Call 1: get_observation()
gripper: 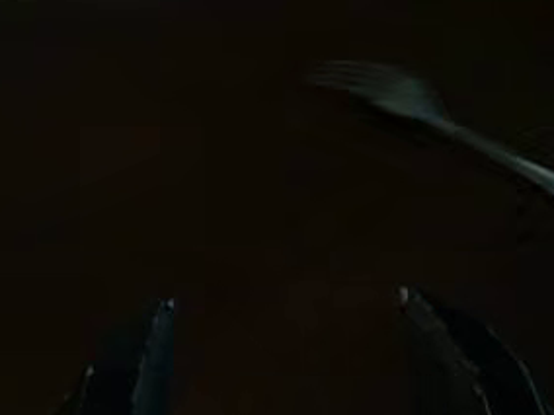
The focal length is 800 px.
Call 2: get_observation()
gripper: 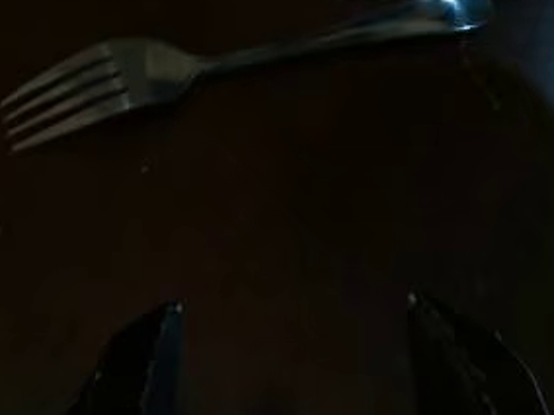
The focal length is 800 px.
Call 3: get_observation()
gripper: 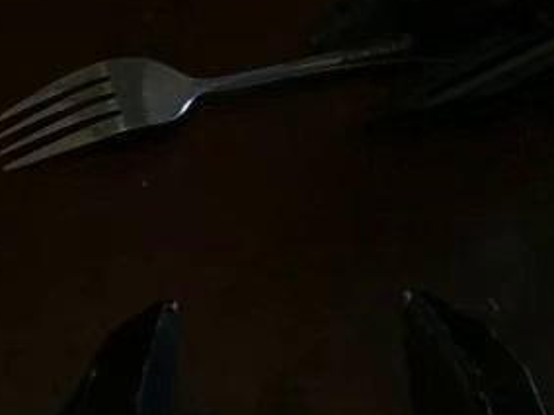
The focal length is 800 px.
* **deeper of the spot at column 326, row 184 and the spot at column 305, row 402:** spot at column 326, row 184
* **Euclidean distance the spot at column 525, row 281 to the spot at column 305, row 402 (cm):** 7.1
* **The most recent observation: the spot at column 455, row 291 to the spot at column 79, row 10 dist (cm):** 14.9
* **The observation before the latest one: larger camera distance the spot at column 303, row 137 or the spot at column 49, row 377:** spot at column 303, row 137
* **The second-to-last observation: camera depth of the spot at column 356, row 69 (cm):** 24.3
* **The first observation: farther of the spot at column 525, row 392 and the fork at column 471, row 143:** fork at column 471, row 143
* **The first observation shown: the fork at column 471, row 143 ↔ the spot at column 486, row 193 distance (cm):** 2.5
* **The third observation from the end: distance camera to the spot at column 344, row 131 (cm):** 32.8
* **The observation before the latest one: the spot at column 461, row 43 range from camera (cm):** 25.2
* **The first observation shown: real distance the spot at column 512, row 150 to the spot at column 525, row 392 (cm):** 25.3
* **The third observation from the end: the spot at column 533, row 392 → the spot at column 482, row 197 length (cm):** 23.0
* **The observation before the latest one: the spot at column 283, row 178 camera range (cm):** 22.4
